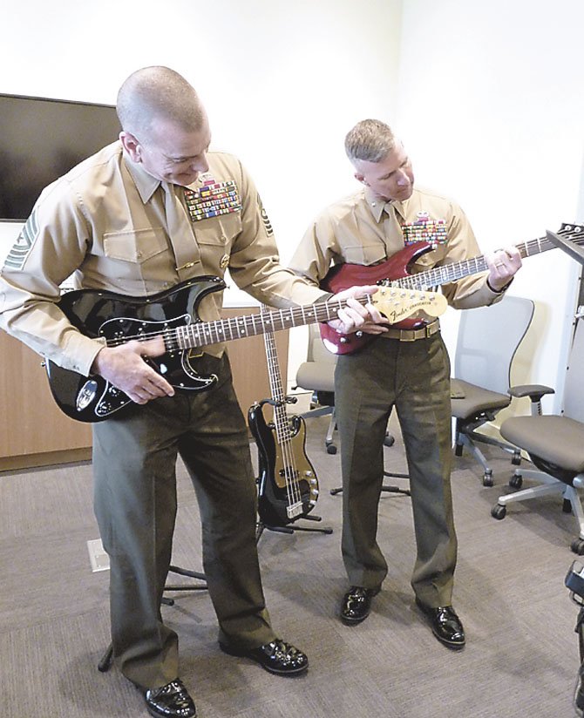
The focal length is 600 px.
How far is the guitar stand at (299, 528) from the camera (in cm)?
255.3
